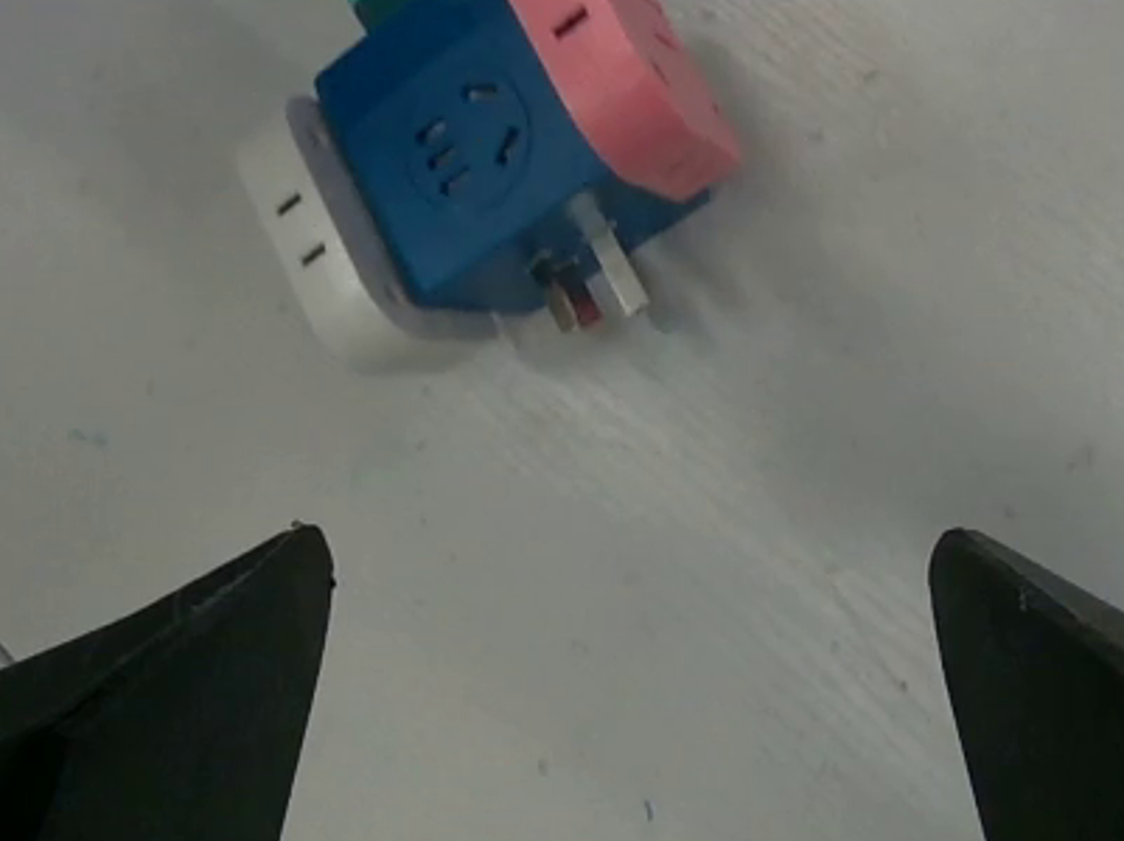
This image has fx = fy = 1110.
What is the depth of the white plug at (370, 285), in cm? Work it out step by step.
Physical size ~ 6.3 cm
Opposite edges: (250, 138), (436, 366)
Size in pixels = sqrt((436 - 250)**2 + (366 - 138)**2) = 294 px
Distance from the camera = focal length * physical size / size in pixels = 1110 * 6.3 / 294 = 23.8 cm
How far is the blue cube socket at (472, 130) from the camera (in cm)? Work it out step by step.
Physical size ~ 6.9 cm
Opposite edges: (390, 18), (577, 273)
Size in pixels = sqrt((577 - 390)**2 + (273 - 18)**2) = 316 px
Distance from the camera = focal length * physical size / size in pixels = 1110 * 6.9 / 316 = 24.2 cm
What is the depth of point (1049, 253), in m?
0.248
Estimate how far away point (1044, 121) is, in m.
0.246
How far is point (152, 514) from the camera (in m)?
0.345
